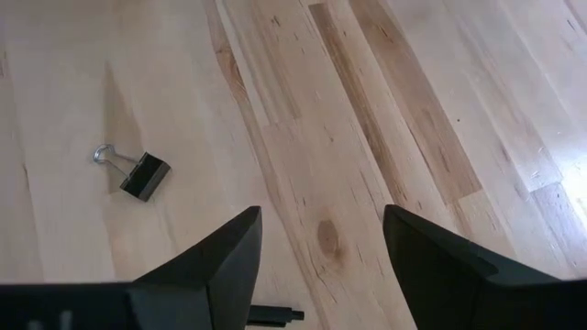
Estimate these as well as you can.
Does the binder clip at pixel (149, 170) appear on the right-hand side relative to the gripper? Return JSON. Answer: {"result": false}
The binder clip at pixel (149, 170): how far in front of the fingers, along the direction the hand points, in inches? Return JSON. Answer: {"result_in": 4.3}
